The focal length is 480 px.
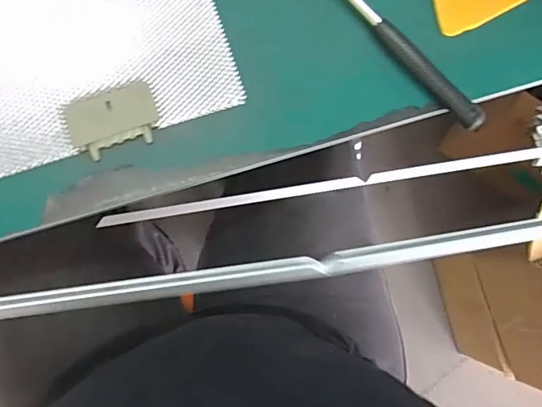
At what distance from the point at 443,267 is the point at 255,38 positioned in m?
0.902

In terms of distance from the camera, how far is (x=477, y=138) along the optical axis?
1.106 metres

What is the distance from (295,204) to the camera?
0.611 metres

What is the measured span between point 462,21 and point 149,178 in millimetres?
344

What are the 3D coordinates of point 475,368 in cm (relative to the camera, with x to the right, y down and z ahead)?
(49.3, 39.7, 130.7)

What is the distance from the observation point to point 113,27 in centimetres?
44.8

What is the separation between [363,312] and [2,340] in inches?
16.50

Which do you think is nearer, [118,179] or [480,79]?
[118,179]

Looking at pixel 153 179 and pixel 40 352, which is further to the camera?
pixel 40 352

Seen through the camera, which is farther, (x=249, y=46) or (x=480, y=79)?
(x=480, y=79)

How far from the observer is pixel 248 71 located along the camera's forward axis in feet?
1.480

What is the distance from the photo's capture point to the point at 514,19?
20.35 inches

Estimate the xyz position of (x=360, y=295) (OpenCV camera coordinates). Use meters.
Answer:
(0.101, 0.103, 0.590)

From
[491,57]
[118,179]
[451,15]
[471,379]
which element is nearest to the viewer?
[118,179]

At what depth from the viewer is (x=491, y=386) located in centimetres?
127.4

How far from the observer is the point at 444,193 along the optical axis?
1212 millimetres

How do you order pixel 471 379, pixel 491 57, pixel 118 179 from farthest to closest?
pixel 471 379
pixel 491 57
pixel 118 179

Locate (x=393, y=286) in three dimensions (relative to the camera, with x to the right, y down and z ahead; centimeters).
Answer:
(29.8, 20.0, 128.4)

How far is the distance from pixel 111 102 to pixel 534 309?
0.783 metres

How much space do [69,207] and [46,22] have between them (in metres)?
0.182

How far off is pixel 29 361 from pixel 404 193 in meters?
0.942

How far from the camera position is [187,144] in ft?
1.478

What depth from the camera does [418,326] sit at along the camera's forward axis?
1.267 meters
